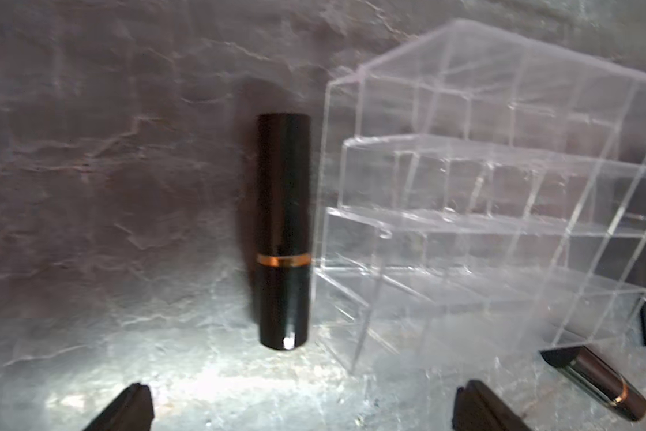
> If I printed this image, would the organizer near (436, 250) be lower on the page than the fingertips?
no
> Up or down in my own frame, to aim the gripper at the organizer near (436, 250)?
down
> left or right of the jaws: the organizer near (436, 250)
right
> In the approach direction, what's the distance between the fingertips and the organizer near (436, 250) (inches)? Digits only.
3.4
